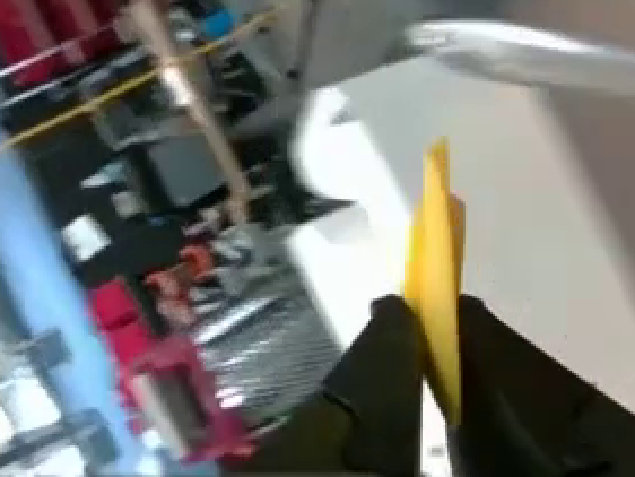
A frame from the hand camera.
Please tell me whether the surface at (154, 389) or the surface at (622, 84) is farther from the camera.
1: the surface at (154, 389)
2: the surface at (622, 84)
1
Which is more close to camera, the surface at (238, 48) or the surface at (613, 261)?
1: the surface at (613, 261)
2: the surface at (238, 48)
1
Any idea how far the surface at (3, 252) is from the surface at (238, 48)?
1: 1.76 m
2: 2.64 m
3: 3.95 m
1
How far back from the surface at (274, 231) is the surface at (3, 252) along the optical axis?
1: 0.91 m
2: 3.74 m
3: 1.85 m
3
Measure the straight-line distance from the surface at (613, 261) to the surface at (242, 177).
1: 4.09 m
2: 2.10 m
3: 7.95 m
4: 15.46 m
2
